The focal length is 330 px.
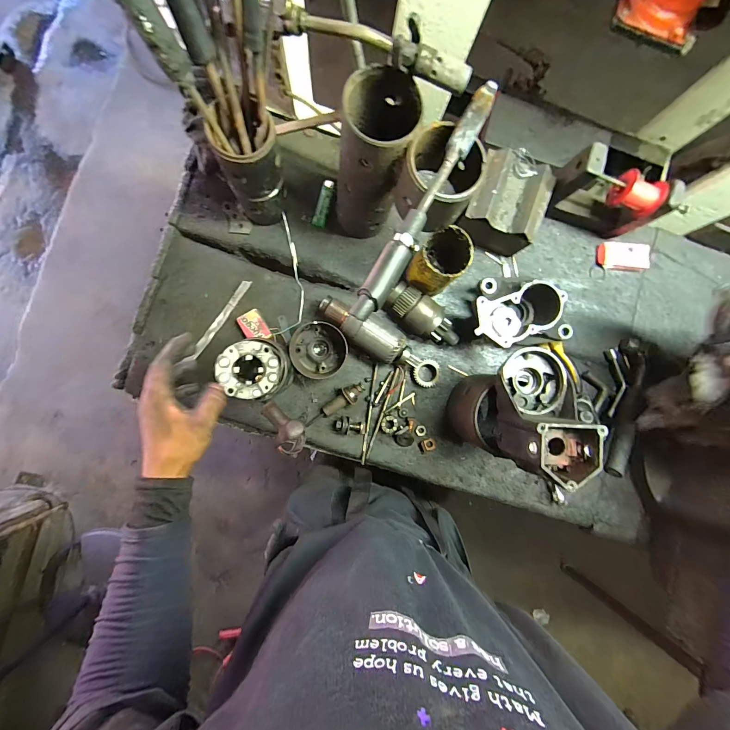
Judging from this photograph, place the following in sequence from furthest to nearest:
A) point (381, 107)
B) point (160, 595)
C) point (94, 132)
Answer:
point (94, 132) > point (381, 107) > point (160, 595)

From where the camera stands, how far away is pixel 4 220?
5.176 feet

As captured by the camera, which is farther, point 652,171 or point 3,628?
point 3,628

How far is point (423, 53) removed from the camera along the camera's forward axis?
0.328 m

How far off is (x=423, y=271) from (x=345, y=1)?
330mm

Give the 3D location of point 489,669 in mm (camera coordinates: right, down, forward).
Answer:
(88, 215, 232)

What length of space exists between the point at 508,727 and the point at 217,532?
1408mm

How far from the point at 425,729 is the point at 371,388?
0.425 meters

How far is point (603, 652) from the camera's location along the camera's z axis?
5.077 feet

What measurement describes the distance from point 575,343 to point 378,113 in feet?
1.664

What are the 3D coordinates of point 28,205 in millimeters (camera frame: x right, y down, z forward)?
(-1657, -786, 1615)

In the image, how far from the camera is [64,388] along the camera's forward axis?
1.361 meters

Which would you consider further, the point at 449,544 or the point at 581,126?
the point at 581,126

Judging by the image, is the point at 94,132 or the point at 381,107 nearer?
the point at 381,107

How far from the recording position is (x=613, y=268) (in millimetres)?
618

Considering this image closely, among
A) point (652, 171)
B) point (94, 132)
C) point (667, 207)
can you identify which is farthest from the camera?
point (94, 132)

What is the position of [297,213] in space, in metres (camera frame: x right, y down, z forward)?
(-0.117, -0.263, 0.568)

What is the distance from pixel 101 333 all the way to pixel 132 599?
4.910 feet

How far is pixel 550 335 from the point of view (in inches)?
21.18

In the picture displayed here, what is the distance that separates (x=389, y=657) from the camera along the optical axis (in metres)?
0.223

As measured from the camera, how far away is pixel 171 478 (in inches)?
13.86

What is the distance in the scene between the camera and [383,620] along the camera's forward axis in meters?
0.255

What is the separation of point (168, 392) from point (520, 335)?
0.490 m
